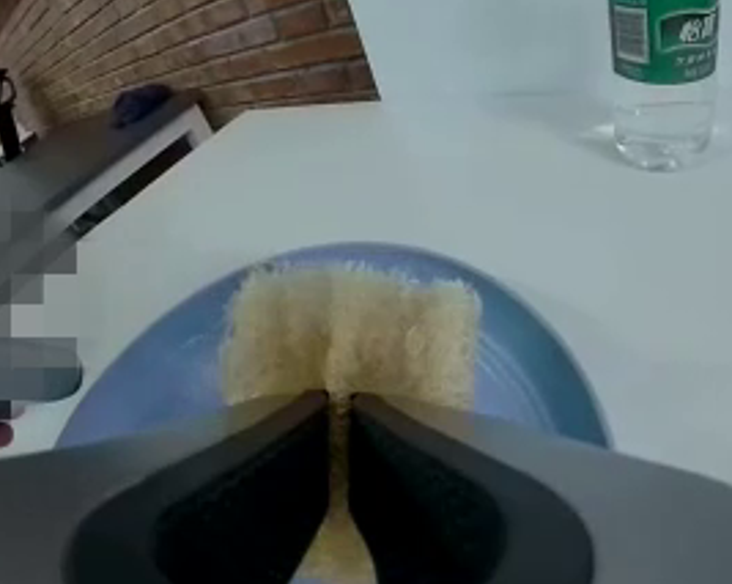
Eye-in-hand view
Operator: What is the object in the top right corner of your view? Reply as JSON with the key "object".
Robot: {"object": "clear plastic bottle with a green label"}
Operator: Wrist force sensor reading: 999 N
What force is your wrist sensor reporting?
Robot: My wrist force sensor is reporting 999 N.
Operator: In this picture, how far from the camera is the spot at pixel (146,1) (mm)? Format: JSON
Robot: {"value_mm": 729}
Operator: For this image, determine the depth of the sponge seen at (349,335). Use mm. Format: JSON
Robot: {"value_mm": 119}
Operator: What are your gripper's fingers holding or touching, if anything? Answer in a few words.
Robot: a beige, fibrous scrubbing pad
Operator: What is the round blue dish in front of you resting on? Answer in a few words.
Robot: a white table
